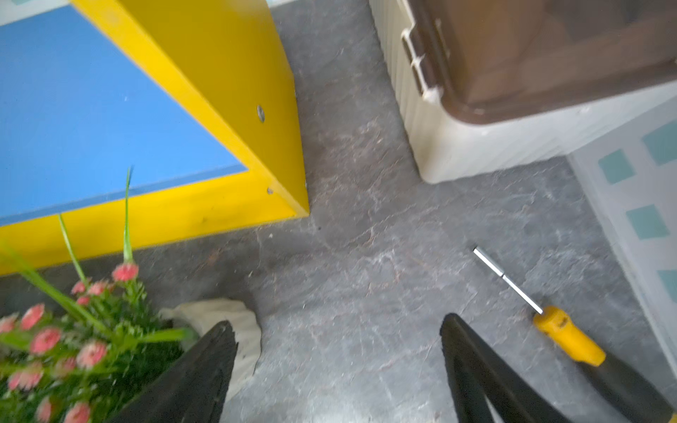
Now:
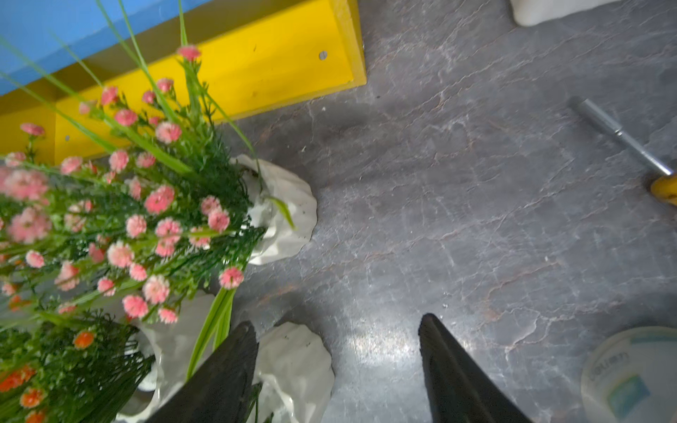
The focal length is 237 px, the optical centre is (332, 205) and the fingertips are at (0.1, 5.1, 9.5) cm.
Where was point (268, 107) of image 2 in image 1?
[218, 231]
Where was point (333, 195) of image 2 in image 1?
[277, 324]
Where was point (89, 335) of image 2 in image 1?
out of view
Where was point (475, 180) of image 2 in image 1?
[403, 310]
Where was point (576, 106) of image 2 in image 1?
[472, 248]
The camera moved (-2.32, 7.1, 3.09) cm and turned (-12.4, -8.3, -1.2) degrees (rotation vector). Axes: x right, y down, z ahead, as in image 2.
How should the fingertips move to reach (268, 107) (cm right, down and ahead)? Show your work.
In image 1: (218, 231)
Lens distortion: small, but non-square pixels can throw off triangulation
Depth by eye ≈ 28.0 cm
Right of the camera ≈ -7.5 cm
Down from the camera ≈ -10.7 cm
Offset = (right, down, depth) - fingertips = (-7.5, -10.7, 28.0) - (0.1, 5.1, 9.5) = (-7.6, -15.8, 18.5) cm
Between the fingers? no
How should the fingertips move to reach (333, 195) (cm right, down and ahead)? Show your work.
In image 1: (277, 324)
Lens distortion: small, but non-square pixels can throw off triangulation
Depth by eye ≈ 25.6 cm
Right of the camera ≈ 0.1 cm
Down from the camera ≈ -0.9 cm
Offset = (right, down, depth) - fingertips = (0.1, -0.9, 25.6) - (0.1, 5.1, 9.5) = (0.0, -6.0, 16.1) cm
Between the fingers? no
